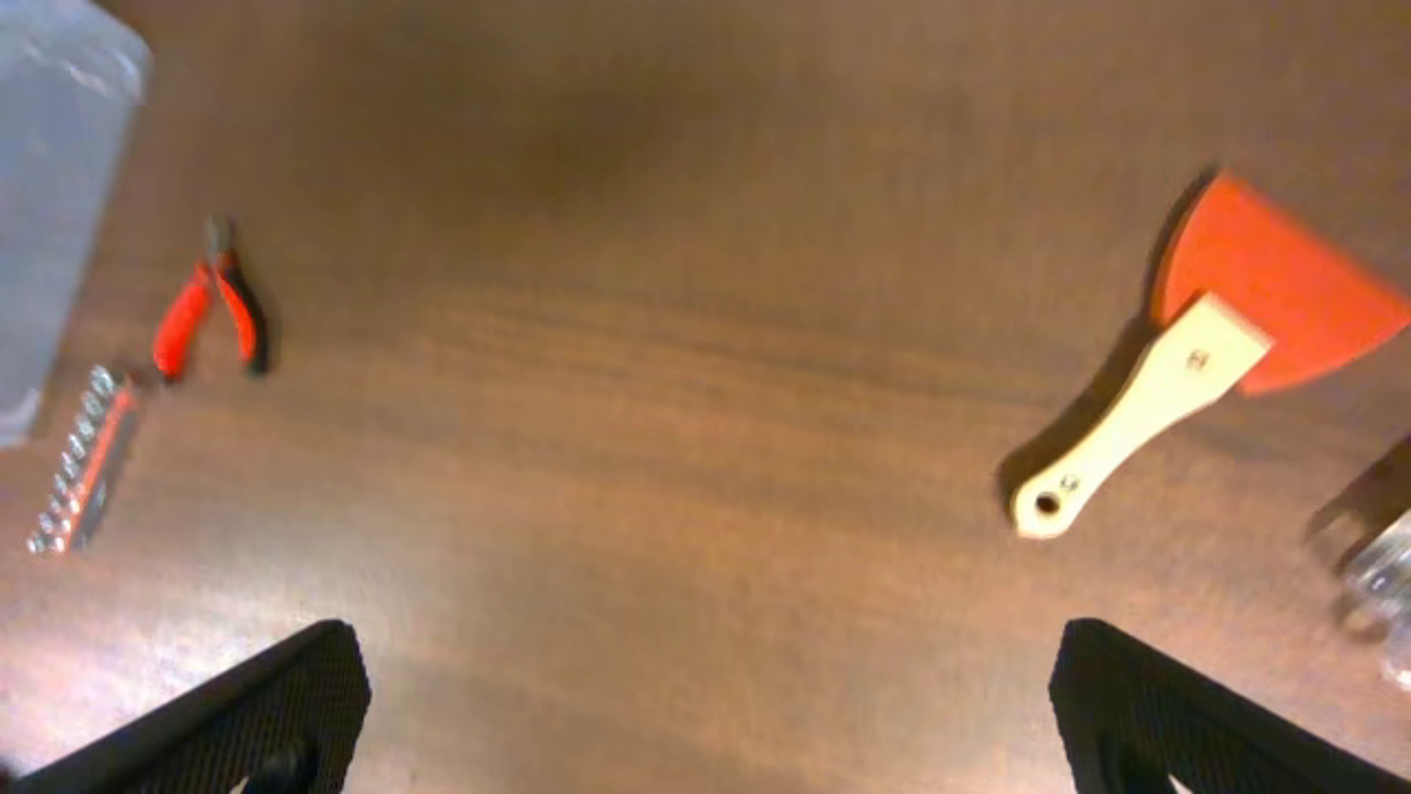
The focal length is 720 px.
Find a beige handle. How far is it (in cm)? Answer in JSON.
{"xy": [1202, 353], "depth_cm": 30.9}
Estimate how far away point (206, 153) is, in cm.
48.5
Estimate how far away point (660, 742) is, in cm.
35.6
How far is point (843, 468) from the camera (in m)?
0.35
